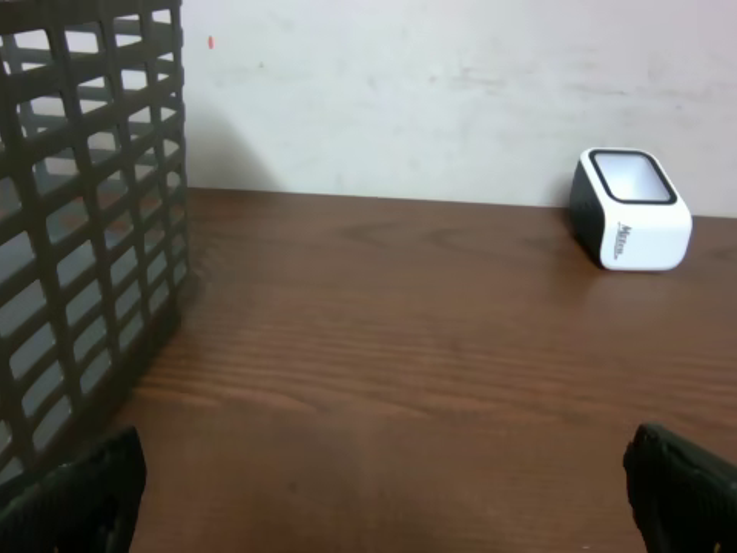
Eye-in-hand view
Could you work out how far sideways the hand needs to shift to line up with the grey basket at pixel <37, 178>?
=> left: 0.146m
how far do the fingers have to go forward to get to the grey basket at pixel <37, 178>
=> roughly 0.136m
